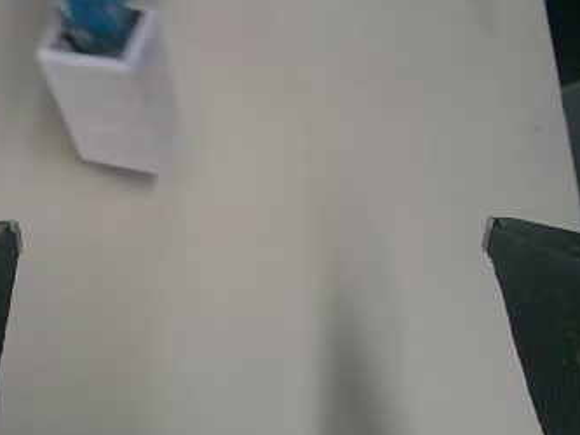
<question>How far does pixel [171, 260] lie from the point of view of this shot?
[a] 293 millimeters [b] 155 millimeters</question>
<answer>b</answer>
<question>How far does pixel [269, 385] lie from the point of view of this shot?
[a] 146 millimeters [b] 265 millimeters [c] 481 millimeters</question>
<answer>a</answer>
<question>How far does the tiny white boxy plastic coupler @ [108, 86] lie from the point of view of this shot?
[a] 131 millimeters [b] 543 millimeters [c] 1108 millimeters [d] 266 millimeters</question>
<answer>a</answer>
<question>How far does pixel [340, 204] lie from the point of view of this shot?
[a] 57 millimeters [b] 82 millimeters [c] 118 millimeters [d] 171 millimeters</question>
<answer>d</answer>
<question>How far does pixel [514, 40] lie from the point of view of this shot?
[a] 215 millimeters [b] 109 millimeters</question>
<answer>a</answer>
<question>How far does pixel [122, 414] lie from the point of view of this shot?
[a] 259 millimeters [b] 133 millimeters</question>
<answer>b</answer>
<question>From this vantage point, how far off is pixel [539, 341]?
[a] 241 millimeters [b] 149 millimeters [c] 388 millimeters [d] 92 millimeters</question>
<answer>d</answer>
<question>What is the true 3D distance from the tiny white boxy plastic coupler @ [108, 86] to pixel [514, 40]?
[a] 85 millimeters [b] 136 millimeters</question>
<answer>b</answer>
